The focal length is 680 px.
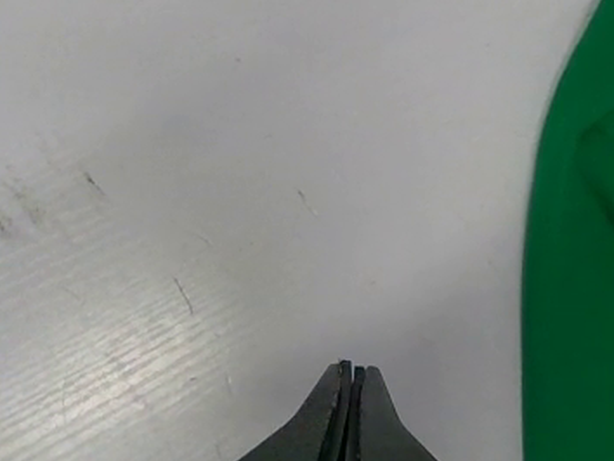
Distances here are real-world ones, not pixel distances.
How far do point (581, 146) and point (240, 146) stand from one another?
15.4 cm

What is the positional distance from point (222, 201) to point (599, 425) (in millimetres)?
193

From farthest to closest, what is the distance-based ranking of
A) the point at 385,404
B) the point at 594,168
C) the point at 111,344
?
the point at 594,168, the point at 111,344, the point at 385,404

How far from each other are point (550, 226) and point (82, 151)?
20.2cm

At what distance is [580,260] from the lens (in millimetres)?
294

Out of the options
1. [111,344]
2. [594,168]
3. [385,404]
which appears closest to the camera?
[385,404]

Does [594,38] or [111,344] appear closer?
[111,344]

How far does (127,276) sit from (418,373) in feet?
0.420

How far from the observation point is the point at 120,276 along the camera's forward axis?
284 mm

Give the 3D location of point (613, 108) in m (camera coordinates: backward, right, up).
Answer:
(-0.310, 0.143, 0.057)

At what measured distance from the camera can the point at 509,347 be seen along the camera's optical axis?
293 millimetres

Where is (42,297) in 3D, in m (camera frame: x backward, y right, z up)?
(-0.279, -0.104, -0.027)

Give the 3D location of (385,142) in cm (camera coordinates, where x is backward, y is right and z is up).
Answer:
(-30.6, 3.6, 3.9)

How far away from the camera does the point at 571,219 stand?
297mm

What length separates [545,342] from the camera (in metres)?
0.288

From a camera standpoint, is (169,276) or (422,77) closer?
(169,276)

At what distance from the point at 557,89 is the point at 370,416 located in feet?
0.823

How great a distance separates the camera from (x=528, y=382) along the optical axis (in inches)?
11.37

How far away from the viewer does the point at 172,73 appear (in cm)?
30.3

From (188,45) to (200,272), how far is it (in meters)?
0.098

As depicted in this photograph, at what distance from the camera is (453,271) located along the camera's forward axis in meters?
0.298

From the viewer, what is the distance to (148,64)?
0.302m

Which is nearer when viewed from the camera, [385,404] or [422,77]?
[385,404]
